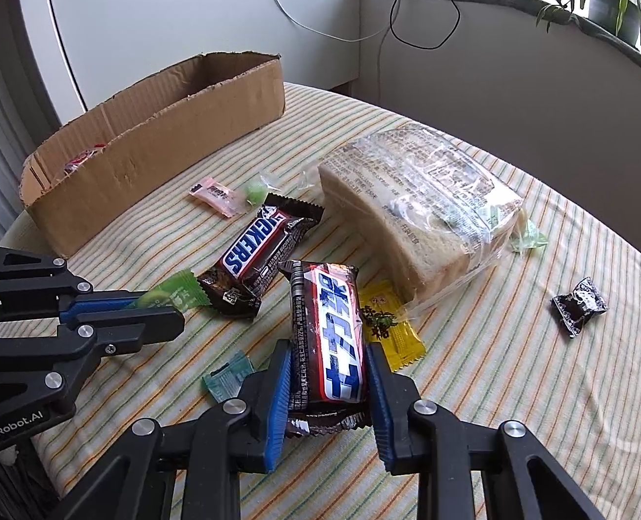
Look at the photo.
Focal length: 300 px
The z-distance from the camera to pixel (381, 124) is 0.261 m.
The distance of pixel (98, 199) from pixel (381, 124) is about 0.249 m.
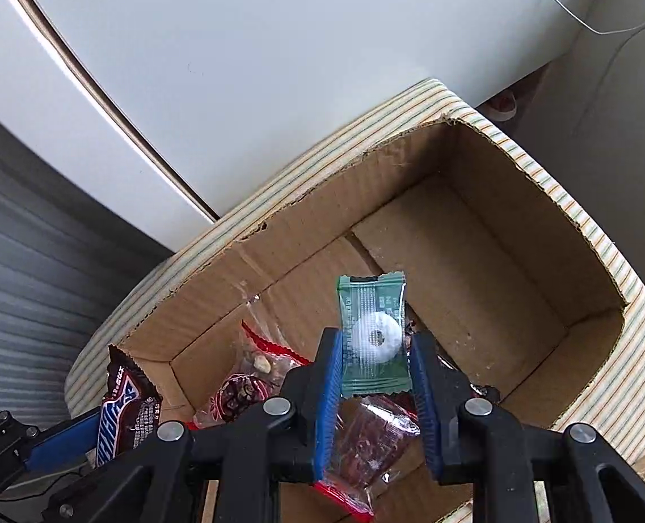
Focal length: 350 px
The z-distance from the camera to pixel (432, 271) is 0.216 m.
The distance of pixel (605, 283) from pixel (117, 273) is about 0.513 m.
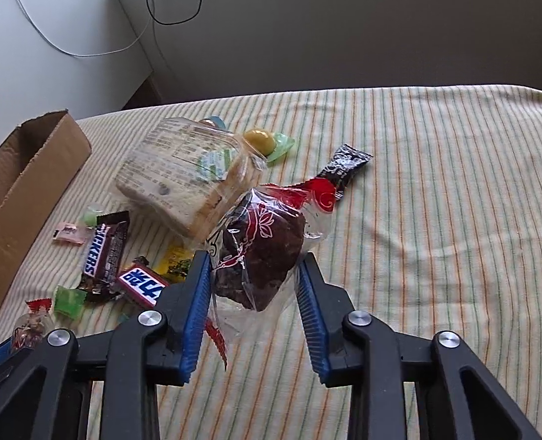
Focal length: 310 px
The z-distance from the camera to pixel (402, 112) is 0.248 m.
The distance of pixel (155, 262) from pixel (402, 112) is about 0.246 m.
